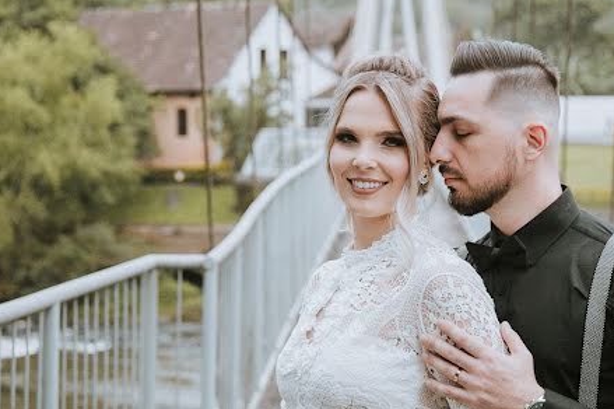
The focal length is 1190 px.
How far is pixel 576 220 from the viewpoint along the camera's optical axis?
150 centimetres

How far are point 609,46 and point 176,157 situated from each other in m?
18.2

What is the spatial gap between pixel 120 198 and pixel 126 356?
87.7 ft

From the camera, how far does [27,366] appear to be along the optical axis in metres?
2.54

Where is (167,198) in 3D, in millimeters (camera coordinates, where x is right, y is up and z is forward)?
(-3732, 177, 32425)

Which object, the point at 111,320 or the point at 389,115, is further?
the point at 111,320

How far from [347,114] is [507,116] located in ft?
0.83

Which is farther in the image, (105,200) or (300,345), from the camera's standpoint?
(105,200)

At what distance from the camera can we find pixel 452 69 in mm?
1547

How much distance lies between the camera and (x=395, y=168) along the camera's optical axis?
1597mm

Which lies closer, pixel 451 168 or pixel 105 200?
pixel 451 168

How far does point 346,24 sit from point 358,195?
44079mm

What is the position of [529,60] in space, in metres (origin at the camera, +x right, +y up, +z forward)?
(0.28, 0.18, 1.49)

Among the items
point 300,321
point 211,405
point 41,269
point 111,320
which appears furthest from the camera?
point 41,269

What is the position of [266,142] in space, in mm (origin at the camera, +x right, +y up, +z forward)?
(-984, 1525, 29314)

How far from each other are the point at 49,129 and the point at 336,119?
85.8 ft

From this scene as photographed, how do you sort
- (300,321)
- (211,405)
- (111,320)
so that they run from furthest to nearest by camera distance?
1. (211,405)
2. (111,320)
3. (300,321)

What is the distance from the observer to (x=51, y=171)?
26419 millimetres

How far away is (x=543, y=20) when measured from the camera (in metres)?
42.1

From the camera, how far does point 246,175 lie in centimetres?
3130

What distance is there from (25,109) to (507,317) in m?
26.0

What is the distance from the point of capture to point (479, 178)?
1.49 metres

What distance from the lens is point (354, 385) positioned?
147 cm
